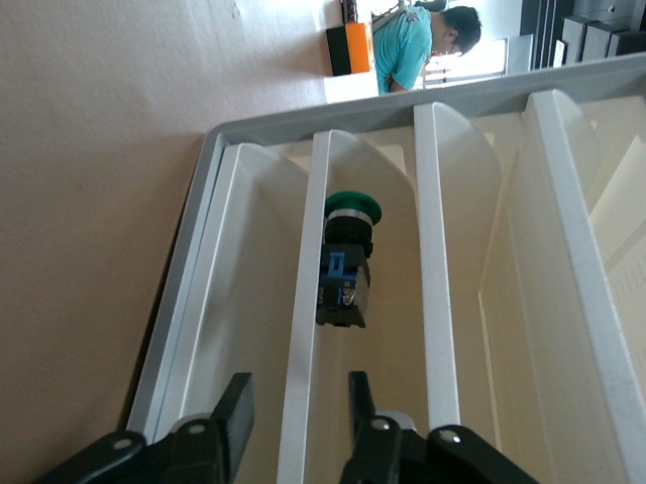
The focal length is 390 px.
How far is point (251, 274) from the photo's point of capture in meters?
0.261

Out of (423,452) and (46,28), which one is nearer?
(423,452)

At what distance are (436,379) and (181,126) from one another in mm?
209

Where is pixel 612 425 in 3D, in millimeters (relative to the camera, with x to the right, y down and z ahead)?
(111, 69, 150)

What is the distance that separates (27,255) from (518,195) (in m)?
0.270

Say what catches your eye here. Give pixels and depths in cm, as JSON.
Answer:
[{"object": "green-capped button", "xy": [343, 273], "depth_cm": 21.4}]

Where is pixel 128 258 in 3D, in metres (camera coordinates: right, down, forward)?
(-0.101, 0.006, 0.199)

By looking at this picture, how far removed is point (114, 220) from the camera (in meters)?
0.191

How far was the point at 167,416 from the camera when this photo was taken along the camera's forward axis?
19.2cm

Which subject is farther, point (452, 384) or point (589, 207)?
point (589, 207)

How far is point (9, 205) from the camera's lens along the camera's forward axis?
0.143 metres

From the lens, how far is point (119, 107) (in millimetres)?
197

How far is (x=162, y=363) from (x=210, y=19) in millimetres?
246

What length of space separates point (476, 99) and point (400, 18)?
192.2 centimetres

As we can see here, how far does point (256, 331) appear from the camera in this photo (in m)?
0.253

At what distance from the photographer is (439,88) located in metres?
0.233

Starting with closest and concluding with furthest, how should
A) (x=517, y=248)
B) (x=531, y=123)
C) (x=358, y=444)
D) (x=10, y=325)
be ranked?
(x=358, y=444), (x=10, y=325), (x=531, y=123), (x=517, y=248)

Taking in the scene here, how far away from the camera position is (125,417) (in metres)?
0.191
